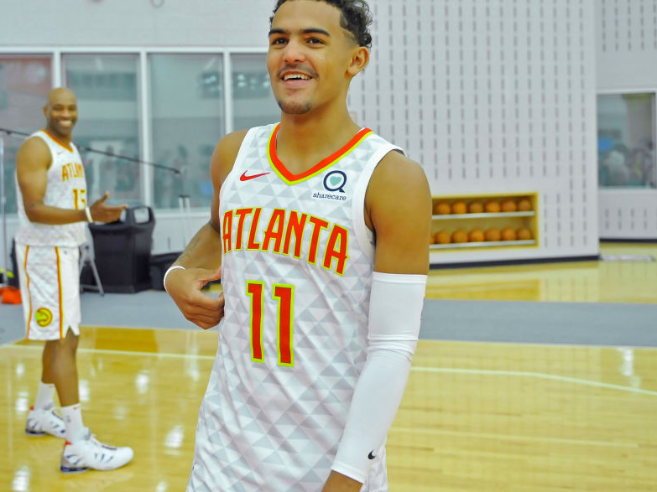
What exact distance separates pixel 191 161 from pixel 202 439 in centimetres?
859

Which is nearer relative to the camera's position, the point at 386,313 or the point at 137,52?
the point at 386,313

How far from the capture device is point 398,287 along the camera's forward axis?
51.5 inches

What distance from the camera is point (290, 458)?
1.44m

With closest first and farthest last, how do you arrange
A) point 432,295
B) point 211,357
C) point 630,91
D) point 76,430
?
point 76,430
point 211,357
point 432,295
point 630,91

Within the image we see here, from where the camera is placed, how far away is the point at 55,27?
935 centimetres

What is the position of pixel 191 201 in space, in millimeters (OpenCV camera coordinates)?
(-1715, -558, 9950)

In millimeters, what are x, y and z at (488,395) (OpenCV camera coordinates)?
(903, 843, 4542)

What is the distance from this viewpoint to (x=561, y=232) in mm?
10788

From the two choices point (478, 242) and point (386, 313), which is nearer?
point (386, 313)

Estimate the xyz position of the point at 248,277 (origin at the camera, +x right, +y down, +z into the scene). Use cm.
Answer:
(-15, 6, 146)

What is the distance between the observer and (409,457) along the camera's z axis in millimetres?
3564

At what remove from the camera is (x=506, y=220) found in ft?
36.4

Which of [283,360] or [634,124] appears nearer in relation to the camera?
[283,360]

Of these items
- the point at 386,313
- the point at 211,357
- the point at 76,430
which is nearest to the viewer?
the point at 386,313

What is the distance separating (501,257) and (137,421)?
7.35 meters

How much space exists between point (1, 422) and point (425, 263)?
137 inches

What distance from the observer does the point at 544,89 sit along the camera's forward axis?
1067 centimetres

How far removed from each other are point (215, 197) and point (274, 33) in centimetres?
41

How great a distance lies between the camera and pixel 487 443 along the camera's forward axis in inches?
146

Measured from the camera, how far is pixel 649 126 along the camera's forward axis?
498 inches

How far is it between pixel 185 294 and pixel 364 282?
336 millimetres

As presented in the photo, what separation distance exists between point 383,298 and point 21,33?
9156 mm
